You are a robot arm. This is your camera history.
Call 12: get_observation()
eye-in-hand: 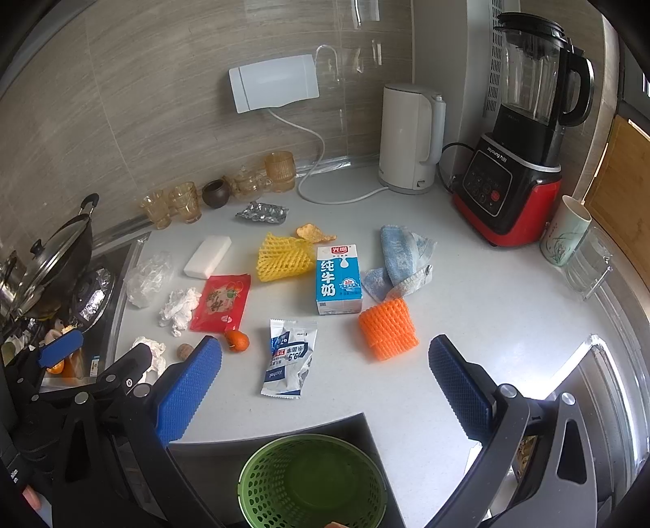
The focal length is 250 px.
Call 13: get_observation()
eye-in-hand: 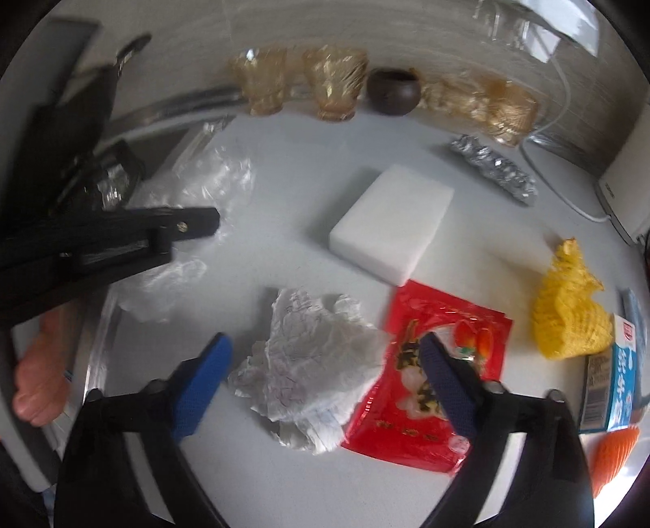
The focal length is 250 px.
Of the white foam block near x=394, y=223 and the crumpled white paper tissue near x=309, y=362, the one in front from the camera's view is the crumpled white paper tissue.
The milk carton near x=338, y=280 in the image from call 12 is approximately 6.5 centimeters in width.
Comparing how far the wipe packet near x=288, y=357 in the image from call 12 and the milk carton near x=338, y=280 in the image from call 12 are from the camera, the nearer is the wipe packet.
